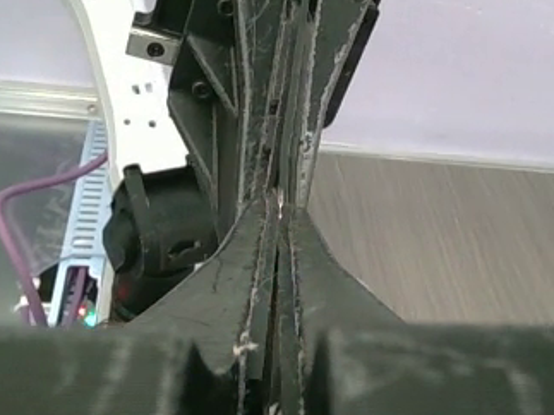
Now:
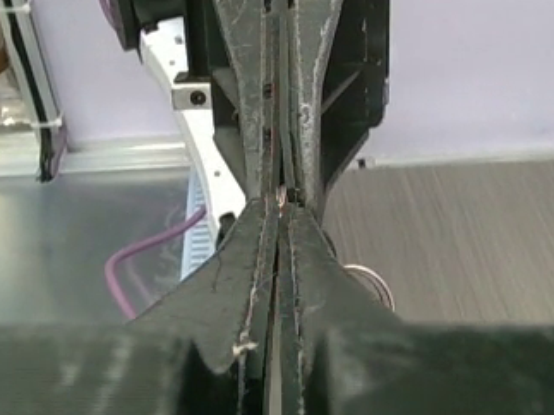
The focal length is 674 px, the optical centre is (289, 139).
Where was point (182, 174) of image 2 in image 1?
[80, 126]
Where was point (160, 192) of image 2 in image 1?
[53, 142]
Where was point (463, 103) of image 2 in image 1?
[372, 98]
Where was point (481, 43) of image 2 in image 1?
[398, 42]
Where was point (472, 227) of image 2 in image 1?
[367, 217]
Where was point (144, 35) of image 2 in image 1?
out of view
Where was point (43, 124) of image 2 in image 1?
out of view
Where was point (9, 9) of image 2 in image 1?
out of view
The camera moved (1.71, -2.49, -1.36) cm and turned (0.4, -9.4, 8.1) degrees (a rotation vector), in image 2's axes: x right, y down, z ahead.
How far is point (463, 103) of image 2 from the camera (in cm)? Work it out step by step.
In image 1: (372, 98)
Lens distortion: small
Corrected for the turn = (372, 98) rotated by (-0.4, 9.4, -8.1) degrees = (481, 82)
Parallax in y = 82 - 103 = -21 px
Pixels from centre = 82 - 139 = -57 px
Depth = (focal length * move down - pixels from centre * move ahead) / parallax = (674 * (-2.49) - (-57) * (-1.36)) / (-21) = (-1678.26 - 77.52) / (-21) = -1755.78 / (-21) = 83.6 cm
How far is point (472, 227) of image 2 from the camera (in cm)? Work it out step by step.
In image 1: (367, 217)
Lens distortion: small
Corrected for the turn = (367, 217) rotated by (-0.4, 9.4, -8.1) degrees = (493, 204)
Parallax in y = 204 - 227 = -23 px
Pixels from centre = 204 - 139 = 65 px
Depth = (focal length * move down - pixels from centre * move ahead) / parallax = (674 * (-2.49) - 65 * (-1.36)) / (-23) = (-1678.26 - (-88.4)) / (-23) = -1589.86 / (-23) = 69.1 cm
